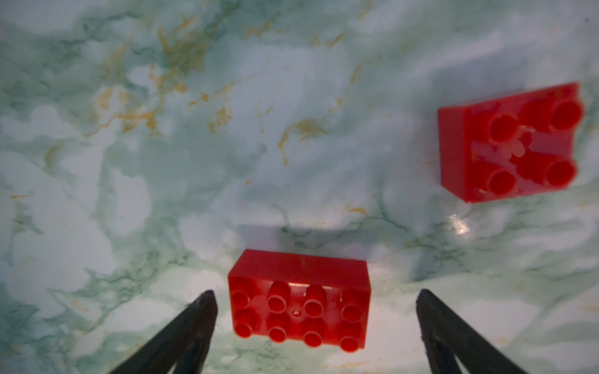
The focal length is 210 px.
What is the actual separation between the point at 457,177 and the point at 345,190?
4.3 centimetres

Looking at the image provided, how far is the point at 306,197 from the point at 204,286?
3.21 inches

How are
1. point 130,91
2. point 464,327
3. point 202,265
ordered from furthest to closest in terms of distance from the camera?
point 202,265
point 130,91
point 464,327

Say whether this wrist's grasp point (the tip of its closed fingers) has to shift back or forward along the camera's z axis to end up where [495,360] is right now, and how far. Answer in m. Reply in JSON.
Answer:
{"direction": "back", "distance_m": 0.035}

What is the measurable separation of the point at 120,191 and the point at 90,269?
0.058 metres

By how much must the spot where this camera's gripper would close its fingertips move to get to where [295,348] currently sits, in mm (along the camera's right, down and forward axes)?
(-10, 43, 32)

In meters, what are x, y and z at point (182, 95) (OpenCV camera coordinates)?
(-0.058, -0.037, 0.094)

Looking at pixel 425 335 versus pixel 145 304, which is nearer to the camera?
pixel 425 335

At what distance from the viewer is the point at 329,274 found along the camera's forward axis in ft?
0.317

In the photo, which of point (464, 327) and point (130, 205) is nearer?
point (464, 327)

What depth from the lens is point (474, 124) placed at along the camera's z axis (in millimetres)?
70

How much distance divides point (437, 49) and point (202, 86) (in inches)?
3.82

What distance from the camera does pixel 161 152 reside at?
103 millimetres

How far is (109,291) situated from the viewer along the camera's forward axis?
0.431 feet

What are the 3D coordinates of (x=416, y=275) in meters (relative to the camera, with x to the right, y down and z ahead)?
(0.053, 0.043, 0.105)

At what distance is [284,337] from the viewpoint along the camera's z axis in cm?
9.7

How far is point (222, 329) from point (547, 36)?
0.660ft

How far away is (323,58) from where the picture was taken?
0.276ft

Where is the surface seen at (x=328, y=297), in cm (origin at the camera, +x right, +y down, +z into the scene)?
(0.8, 4.7, 9.2)

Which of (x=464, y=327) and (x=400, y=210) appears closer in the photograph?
(x=464, y=327)

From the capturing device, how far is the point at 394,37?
0.080 meters

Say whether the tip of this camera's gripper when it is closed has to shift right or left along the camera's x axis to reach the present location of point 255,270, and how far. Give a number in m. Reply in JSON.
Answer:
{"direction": "left", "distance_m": 0.026}

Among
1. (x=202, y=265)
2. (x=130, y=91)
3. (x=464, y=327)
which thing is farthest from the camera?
(x=202, y=265)

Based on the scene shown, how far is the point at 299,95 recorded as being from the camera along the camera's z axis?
89 mm

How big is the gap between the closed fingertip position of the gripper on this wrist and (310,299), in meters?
0.008

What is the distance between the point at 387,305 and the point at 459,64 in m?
0.109

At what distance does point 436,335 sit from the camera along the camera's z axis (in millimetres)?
80
